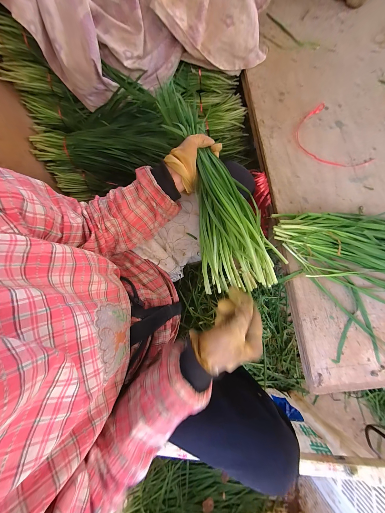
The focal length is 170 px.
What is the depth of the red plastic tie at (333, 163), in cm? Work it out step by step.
Edges: (310, 110), (360, 166)
Physical size ≈ 18.3 cm
Size in the image = √((360 - 310)² + (166 - 110)²) = 75 px
Depth = focal length · physical size / size in the image = 170 · 18.3 / 75 = 41.5 cm
